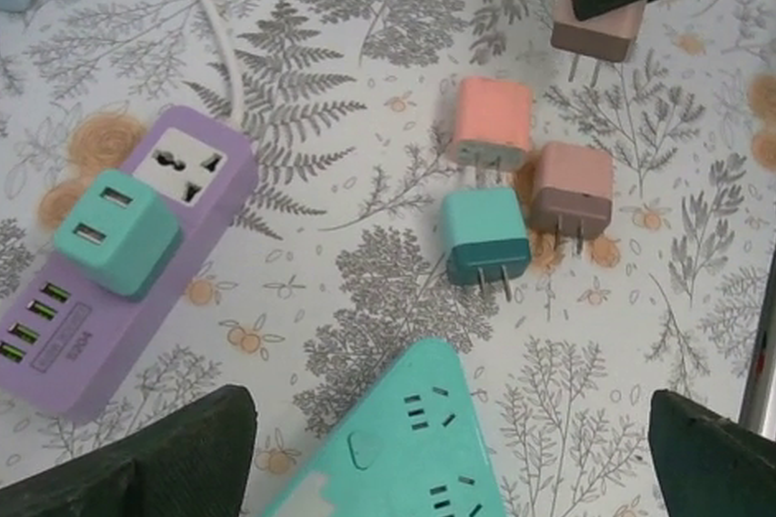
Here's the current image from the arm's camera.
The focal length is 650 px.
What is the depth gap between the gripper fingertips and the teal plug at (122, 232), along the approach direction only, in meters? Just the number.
0.106
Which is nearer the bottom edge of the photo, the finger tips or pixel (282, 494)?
Pixel (282, 494).
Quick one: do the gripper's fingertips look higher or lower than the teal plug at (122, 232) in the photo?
Lower.
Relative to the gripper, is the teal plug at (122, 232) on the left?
Yes.
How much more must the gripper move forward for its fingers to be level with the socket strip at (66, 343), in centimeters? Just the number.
9.0
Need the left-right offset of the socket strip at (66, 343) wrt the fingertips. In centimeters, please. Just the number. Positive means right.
-16.8
